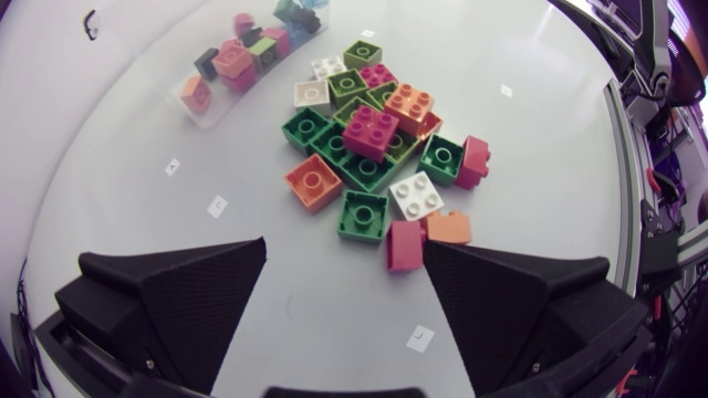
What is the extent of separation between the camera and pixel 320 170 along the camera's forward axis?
0.196 meters

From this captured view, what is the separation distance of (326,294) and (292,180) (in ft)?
0.294

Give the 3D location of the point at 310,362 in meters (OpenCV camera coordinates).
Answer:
(-0.024, 0.133, 0.148)

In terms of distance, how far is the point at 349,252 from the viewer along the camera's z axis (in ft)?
0.598

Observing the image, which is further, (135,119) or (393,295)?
(135,119)

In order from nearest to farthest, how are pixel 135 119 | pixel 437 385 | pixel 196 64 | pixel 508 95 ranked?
pixel 437 385
pixel 196 64
pixel 508 95
pixel 135 119

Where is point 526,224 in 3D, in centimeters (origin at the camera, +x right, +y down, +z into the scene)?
(16.3, 4.0, 17.9)

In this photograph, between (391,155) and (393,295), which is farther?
(391,155)

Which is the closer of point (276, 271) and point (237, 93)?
point (276, 271)

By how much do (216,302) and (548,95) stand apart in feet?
1.305

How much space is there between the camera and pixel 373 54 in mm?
256

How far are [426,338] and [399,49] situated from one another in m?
0.310

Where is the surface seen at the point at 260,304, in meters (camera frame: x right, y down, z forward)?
(-0.063, 0.095, 0.167)

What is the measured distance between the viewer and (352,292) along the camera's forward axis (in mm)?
170

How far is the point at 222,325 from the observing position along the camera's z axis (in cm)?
6.3

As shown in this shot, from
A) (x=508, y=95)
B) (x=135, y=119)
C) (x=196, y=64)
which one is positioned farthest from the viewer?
(x=135, y=119)

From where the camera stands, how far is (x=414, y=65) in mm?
265

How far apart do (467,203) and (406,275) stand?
0.079 meters

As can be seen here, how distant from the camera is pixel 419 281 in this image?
0.556ft

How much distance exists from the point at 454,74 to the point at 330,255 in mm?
242

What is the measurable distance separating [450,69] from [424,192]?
0.181m

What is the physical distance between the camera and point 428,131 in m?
0.203

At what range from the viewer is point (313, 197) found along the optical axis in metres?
0.188
